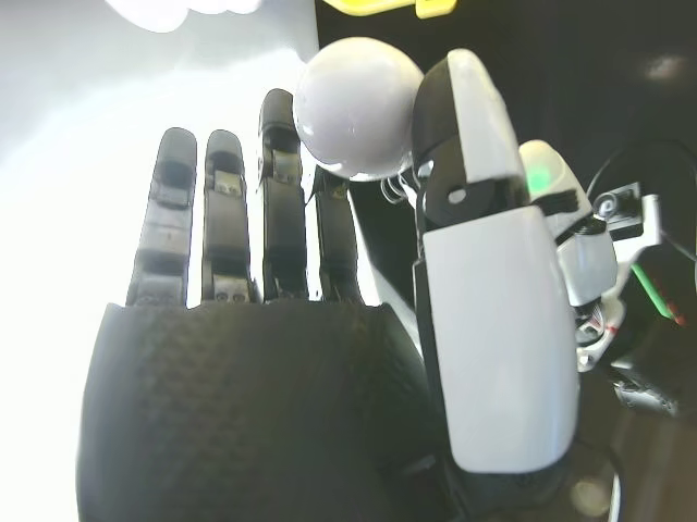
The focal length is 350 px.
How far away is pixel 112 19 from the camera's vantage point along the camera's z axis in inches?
11.41

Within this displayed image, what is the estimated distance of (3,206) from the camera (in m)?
0.280

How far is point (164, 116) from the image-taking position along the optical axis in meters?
0.343

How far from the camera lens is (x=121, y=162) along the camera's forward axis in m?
0.328
